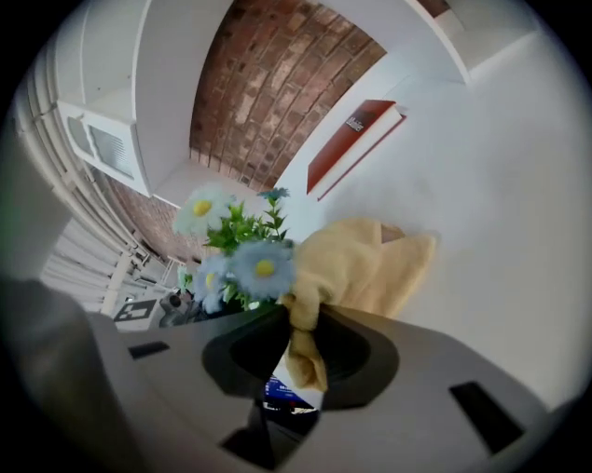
The distance between the lens and the point at (x=198, y=177) is 20 in.
The range from the camera to the point at (x=183, y=314) is 6 in.
The point at (x=279, y=141) has a depth from the camera of 19 in.
From the lens, the point at (x=186, y=248) is about 68 in away.
The depth of the point at (x=214, y=161) is 24 in.
Of the point at (x=314, y=120) and the point at (x=296, y=182), the camera is closer to the point at (x=314, y=120).
